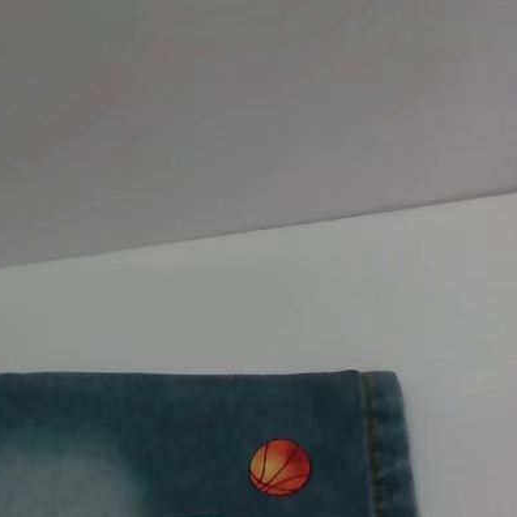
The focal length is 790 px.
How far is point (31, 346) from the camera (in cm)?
44.2
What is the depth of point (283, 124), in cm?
40.7
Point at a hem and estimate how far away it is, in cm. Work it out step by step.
Position in the image: (385, 470)
Opposite edges: (372, 502), (415, 498)
Apparent size = sqrt((415 - 372)^2 + (502 - 498)^2) = 43 px
Physical size: about 1.7 cm
Depth = focal length * physical size / apparent size = 790 * 1.7 / 43 = 31.2 cm
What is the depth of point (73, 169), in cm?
43.8
